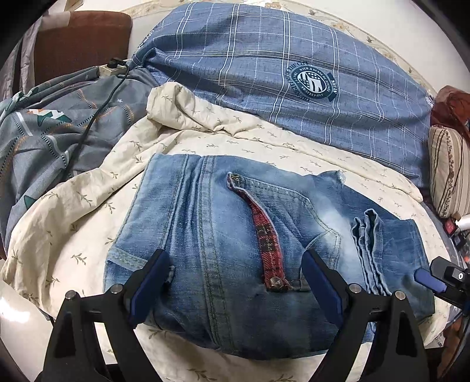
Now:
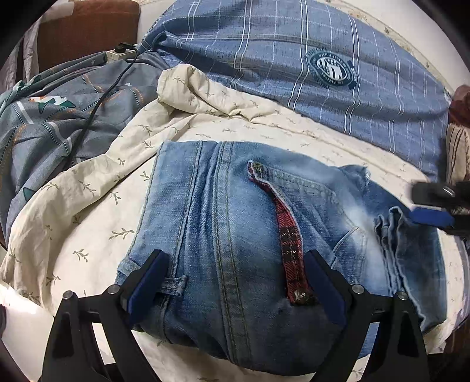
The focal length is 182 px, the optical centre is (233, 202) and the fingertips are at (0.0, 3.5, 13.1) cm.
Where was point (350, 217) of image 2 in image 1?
[323, 219]
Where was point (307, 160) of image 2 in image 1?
[283, 170]
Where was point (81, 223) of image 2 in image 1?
[79, 231]
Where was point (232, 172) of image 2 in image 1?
[214, 180]
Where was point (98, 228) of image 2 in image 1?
[95, 235]
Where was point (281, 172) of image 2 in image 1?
[258, 182]
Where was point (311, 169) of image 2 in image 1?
[286, 178]
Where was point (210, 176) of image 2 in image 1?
[195, 183]
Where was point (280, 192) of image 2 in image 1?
[255, 198]
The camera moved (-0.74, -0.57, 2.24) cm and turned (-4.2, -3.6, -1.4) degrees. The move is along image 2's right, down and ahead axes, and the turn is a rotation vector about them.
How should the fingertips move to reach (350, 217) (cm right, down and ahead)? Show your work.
In image 1: (323, 219)
Lens distortion: too large to triangulate
Depth by eye ~ 16.0 cm
Right of the camera ~ 12.0 cm
Down from the camera ~ 1.5 cm
Offset = (right, down, depth) - fingertips = (12.0, 1.5, 16.0) - (0.0, 3.5, 13.1) = (12.0, -2.0, 2.9) cm
Would closing now pinch that exact spot? no
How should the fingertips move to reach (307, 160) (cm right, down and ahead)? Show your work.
In image 1: (283, 170)
Lens distortion: too large to triangulate
Depth by eye ~ 17.8 cm
Right of the camera ~ 7.9 cm
Down from the camera ~ -4.4 cm
Offset = (right, down, depth) - fingertips = (7.9, -4.4, 17.8) - (0.0, 3.5, 13.1) = (7.9, -7.9, 4.7) cm
Would closing now pinch that exact spot? no
